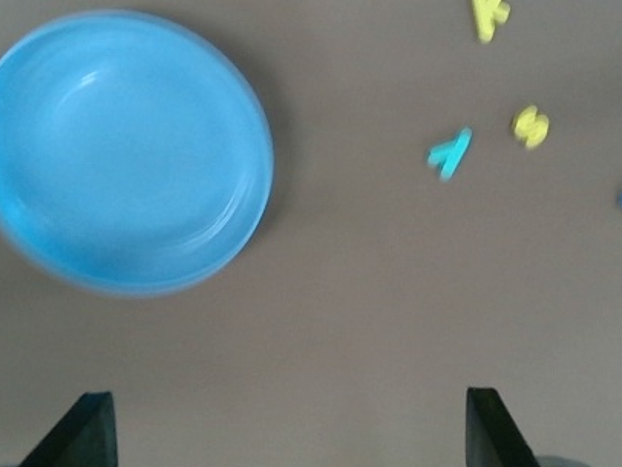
quick check: the blue plate near (120, 152) left or right of the tool tip
Format: JSON
Answer:
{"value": "left"}
Please estimate how far the blue plate near (120, 152) lies ahead of the gripper tips along its pointing axis. (in meters) Format: JSON
Answer:
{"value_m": 0.257}
To line the tool tip up with the blue plate near (120, 152), do you move up or down in the image? Format: JSON
Answer:
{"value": "up"}
